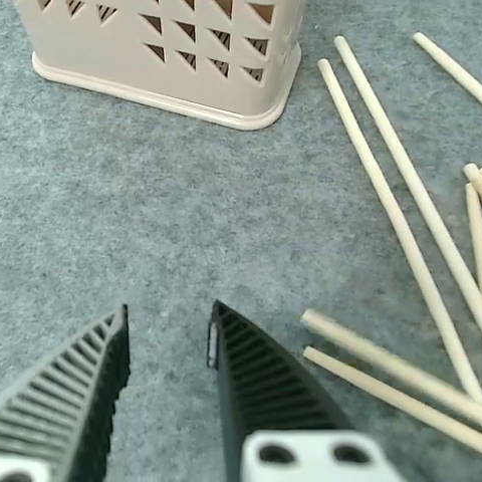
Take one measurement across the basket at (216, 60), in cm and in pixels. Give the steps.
Actual size ≈ 14.5 cm
Edge pixels: (33, 64), (298, 64)
Apparent size = 298 - 33 = 265 px
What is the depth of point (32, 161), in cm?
23.4
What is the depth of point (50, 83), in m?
0.255
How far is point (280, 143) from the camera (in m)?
0.227
